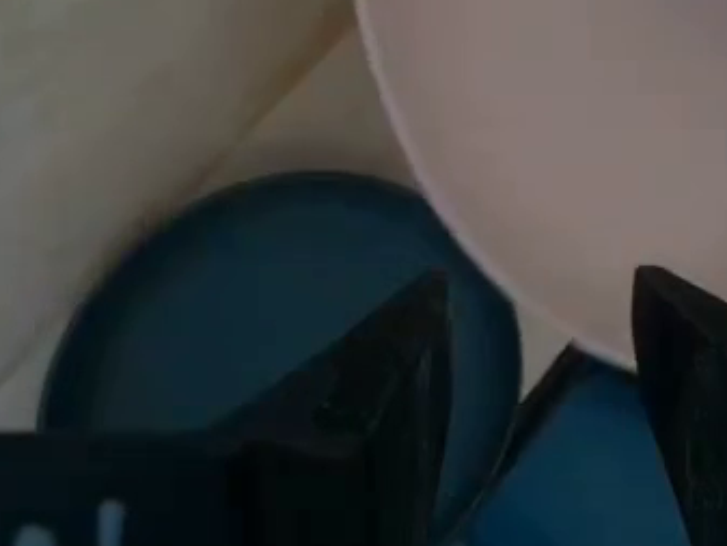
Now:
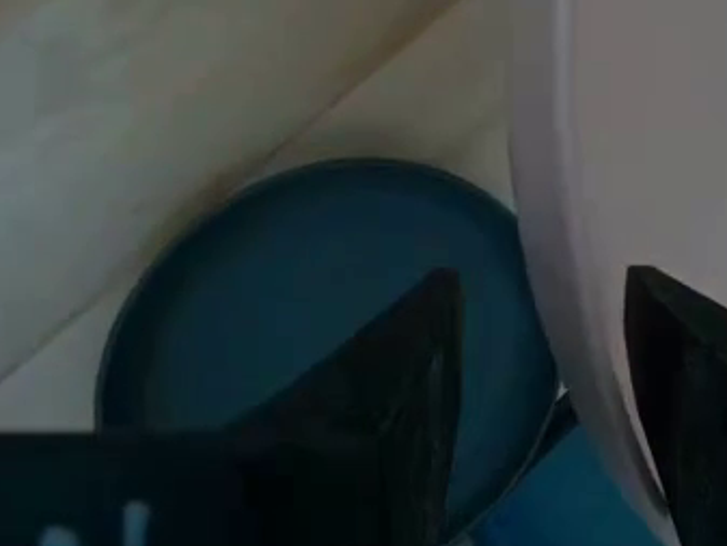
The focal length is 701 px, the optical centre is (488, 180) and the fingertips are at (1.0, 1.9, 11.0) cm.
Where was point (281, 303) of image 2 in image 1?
[231, 322]
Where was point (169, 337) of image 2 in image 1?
[116, 362]
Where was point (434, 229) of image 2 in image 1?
[377, 236]
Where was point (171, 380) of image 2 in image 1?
[123, 405]
